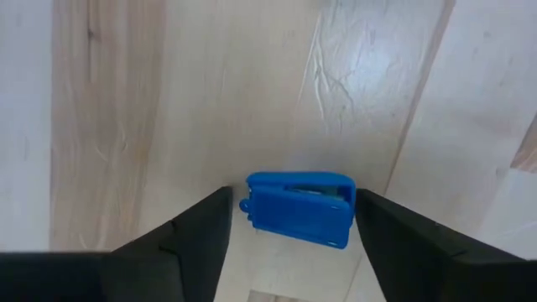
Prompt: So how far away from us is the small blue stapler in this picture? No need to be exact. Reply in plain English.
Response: Around 9 centimetres.

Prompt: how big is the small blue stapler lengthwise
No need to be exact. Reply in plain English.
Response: Maybe 4 centimetres.

